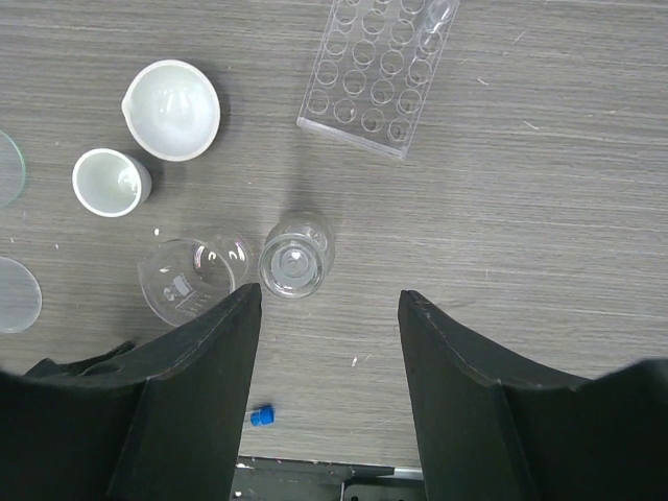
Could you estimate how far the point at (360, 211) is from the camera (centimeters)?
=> 30.9
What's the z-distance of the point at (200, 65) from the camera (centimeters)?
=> 28.9
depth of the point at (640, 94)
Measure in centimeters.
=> 29.1
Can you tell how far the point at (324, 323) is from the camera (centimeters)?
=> 32.6
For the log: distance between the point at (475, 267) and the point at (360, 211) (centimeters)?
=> 10.0
